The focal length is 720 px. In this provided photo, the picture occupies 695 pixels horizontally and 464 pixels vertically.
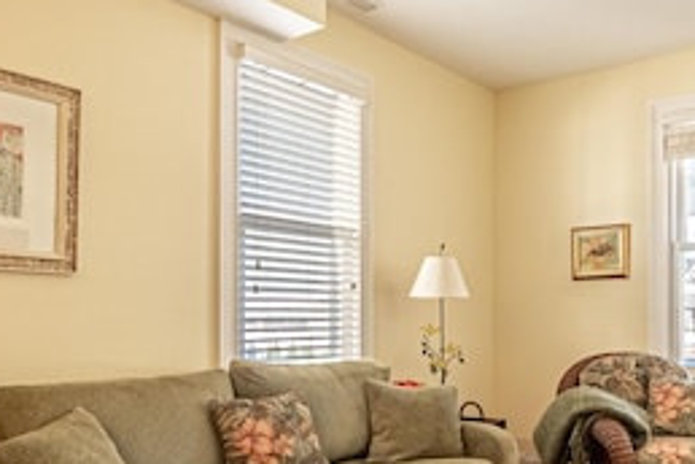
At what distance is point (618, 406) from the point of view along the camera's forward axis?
306 centimetres

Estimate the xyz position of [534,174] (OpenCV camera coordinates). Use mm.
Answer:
(1250, -365, 4653)

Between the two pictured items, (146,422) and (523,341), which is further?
(523,341)

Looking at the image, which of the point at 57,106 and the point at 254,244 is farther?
the point at 254,244

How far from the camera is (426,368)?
421 cm

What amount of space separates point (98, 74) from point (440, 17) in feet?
5.61

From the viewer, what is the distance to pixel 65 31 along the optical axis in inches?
117

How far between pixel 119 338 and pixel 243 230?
0.75 meters

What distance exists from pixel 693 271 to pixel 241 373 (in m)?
2.62

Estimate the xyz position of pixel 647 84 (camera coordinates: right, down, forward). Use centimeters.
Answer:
(180, -86, 417)

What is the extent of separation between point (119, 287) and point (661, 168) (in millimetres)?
2951

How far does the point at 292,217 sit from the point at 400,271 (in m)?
0.79

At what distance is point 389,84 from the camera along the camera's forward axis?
418cm

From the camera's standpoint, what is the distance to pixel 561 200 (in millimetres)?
4501

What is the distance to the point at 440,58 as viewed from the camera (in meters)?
4.42

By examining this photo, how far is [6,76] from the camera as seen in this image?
2.80 metres

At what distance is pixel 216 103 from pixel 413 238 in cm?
139

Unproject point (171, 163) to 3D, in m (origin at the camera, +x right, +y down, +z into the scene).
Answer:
(-0.69, -0.25, 3.22)

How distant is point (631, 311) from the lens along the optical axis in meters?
4.06

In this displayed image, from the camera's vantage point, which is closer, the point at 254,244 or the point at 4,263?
the point at 4,263

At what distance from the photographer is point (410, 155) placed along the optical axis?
427 cm

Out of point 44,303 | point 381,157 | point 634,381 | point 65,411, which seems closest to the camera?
point 65,411

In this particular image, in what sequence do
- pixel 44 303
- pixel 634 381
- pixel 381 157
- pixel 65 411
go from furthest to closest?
pixel 381 157, pixel 634 381, pixel 44 303, pixel 65 411
